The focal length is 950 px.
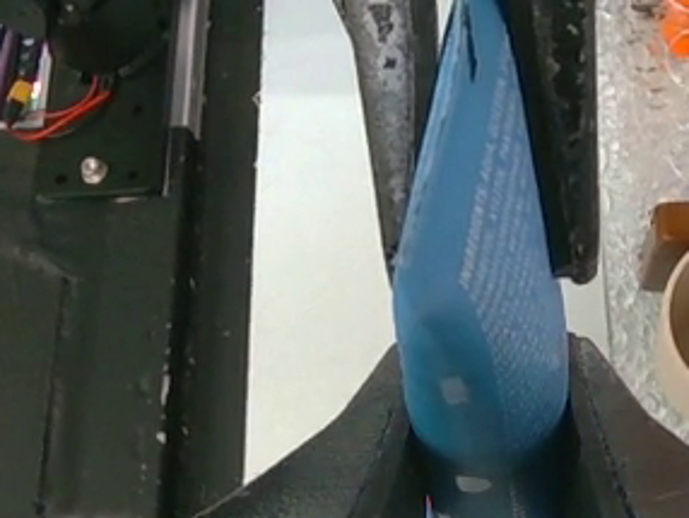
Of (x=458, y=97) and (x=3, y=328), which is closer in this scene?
(x=458, y=97)

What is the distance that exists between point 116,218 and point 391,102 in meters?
0.460

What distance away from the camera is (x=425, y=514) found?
0.419ft

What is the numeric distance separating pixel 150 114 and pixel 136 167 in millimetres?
33

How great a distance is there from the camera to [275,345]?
19.78 inches

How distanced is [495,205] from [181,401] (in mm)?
432

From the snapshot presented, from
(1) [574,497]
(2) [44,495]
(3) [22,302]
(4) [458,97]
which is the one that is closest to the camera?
(4) [458,97]

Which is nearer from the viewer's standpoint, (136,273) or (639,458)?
(639,458)

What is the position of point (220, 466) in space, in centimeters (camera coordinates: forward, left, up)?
(48.8, 6.0, -10.3)

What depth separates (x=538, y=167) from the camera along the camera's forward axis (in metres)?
0.098

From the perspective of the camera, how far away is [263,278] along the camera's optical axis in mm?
516

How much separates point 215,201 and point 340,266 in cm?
8.4

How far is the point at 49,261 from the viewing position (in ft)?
1.760

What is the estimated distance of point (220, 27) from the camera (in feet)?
1.908

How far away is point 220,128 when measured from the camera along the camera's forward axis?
1.830ft

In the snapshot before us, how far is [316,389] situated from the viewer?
491 millimetres

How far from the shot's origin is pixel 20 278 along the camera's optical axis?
53.6 cm

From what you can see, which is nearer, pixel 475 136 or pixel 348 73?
pixel 475 136

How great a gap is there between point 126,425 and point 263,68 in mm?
213

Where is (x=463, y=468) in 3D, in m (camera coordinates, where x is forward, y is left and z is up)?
(0.108, -0.014, -0.024)

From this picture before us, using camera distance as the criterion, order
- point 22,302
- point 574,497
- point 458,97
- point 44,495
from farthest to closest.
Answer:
point 22,302 > point 44,495 > point 574,497 > point 458,97

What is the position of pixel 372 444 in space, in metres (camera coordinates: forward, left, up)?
(0.100, -0.003, -0.019)
